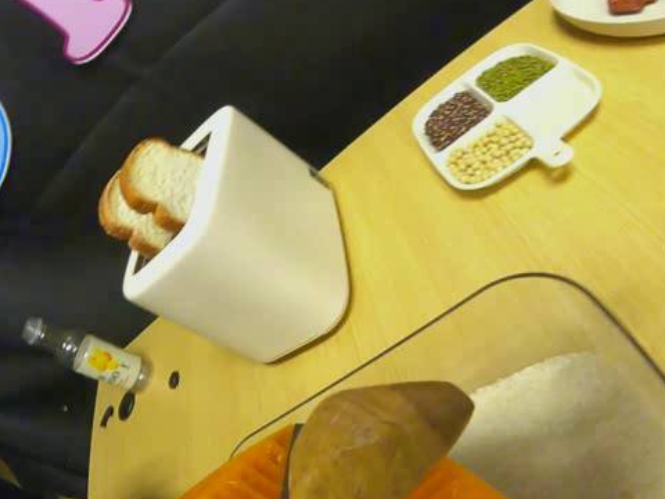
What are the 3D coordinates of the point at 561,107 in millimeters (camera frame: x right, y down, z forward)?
(186, -129, 308)

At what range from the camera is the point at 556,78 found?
1.068 feet

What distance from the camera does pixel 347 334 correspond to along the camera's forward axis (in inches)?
14.36

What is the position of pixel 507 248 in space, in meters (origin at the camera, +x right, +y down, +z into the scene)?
(0.124, 0.000, 0.297)

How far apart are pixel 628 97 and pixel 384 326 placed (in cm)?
28.9

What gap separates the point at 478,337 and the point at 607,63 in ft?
0.963

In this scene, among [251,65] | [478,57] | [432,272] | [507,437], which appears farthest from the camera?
[251,65]

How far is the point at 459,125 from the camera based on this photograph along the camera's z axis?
0.393 m

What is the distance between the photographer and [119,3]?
40.9 cm

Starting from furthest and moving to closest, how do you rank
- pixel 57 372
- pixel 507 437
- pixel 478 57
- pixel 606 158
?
1. pixel 57 372
2. pixel 478 57
3. pixel 606 158
4. pixel 507 437

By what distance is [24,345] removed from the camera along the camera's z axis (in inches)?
26.31

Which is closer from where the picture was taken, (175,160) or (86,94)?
(175,160)

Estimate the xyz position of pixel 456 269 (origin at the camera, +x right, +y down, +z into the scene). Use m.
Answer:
(0.092, 0.017, 0.320)

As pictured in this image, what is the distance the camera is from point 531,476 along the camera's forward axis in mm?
191

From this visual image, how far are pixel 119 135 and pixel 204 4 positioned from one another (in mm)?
217

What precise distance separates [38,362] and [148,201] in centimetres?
67.5

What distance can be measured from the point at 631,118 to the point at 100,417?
86.6 cm

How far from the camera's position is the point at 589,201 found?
0.267m

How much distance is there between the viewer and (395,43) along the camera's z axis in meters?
0.536

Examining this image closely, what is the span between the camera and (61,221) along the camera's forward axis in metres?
0.556

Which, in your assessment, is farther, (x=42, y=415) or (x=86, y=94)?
(x=42, y=415)

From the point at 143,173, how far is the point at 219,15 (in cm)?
30.0
